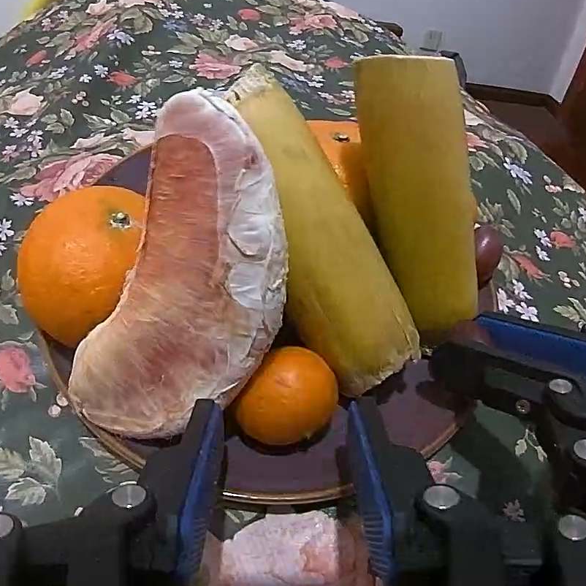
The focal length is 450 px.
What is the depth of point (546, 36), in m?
1.570
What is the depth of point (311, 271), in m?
0.134
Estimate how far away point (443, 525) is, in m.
0.068
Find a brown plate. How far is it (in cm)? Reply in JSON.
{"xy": [288, 489], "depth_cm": 12.8}
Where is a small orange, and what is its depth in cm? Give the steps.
Location: (284, 395)
Endpoints: (259, 443), (321, 356)
Span in the image = sqrt((321 - 259)^2 + (443 - 356)^2) = 107 px
True span ≈ 3.3 cm
Distance = focal length * true span / span in the image = 450 * 3.3 / 107 = 13.9 cm
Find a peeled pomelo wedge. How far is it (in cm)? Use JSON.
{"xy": [200, 280], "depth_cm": 11.4}
